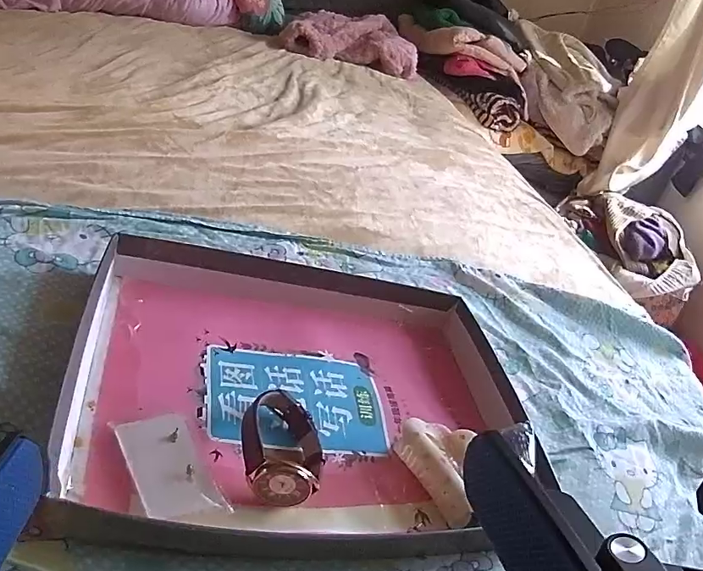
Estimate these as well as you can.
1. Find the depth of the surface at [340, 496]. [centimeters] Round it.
29 centimeters
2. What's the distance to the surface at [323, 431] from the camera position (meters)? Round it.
0.33 meters
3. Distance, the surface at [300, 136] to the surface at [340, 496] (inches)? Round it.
23 inches
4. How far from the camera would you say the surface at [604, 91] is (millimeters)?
1693 millimeters
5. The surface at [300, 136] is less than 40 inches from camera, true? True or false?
true
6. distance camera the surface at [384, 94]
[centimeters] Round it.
121 centimeters
